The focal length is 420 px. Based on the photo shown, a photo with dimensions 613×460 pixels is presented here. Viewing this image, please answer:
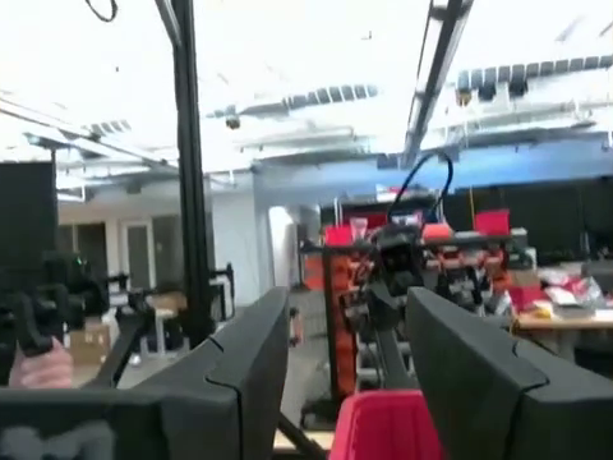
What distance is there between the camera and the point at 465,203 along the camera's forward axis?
4672 millimetres

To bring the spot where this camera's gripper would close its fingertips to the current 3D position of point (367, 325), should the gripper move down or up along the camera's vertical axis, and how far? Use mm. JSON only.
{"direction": "down", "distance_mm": 106}

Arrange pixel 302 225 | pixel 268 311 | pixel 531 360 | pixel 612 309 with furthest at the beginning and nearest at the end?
pixel 302 225
pixel 612 309
pixel 268 311
pixel 531 360

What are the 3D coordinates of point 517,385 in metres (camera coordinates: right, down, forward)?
(0.030, 0.022, 0.059)

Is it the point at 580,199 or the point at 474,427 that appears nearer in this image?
the point at 474,427

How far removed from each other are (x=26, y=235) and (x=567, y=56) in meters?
4.09

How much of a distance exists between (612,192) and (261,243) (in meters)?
3.95

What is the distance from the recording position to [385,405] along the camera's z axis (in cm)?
53.3

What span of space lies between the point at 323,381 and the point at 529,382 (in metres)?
3.06

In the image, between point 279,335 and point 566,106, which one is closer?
point 279,335

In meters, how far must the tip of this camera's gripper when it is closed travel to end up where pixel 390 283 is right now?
0.47

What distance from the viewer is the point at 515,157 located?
4750 millimetres

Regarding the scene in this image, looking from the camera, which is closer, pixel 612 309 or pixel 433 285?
pixel 433 285

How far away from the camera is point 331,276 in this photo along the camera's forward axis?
274.0cm

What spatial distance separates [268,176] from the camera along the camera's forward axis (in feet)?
17.15

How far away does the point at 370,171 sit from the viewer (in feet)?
16.67

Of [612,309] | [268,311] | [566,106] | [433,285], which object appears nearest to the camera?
[268,311]

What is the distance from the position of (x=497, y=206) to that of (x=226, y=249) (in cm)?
324.4

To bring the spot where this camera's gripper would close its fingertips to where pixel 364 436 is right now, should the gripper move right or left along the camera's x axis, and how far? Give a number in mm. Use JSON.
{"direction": "right", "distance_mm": 64}

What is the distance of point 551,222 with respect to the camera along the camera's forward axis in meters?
4.45

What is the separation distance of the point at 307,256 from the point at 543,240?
9.607ft

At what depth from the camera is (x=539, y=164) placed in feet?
15.37

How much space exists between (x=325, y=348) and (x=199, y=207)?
232.2cm

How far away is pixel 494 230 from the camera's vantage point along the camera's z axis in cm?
219.1

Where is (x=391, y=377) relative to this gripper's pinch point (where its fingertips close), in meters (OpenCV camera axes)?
(0.140, 0.242, 0.625)

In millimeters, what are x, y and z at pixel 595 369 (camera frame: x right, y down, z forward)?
(1571, 759, 2230)

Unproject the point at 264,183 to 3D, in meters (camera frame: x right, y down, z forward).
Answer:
(-0.520, -0.583, 5.228)
